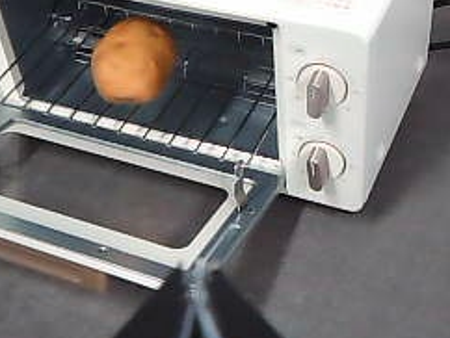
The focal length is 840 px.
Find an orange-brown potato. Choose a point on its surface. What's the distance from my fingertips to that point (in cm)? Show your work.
Where the fingertips would meet: at (201, 287), depth: about 13.4 cm
Orange-brown potato: at (136, 52), depth: about 67.3 cm
Forward = object depth - fingertip depth = 67.3 - 13.4 = 53.9 cm
Right of the fingertips: about -5.3 cm
Down from the fingertips: about -8.5 cm
Straight-line distance = sqrt(forward^2 + right^2 + down^2) = sqrt(53.9^2 + (-5.3)^2 + (-8.5)^2) = 54.8 cm
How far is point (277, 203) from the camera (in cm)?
71.8
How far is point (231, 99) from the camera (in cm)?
71.6
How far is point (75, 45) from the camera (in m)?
0.762
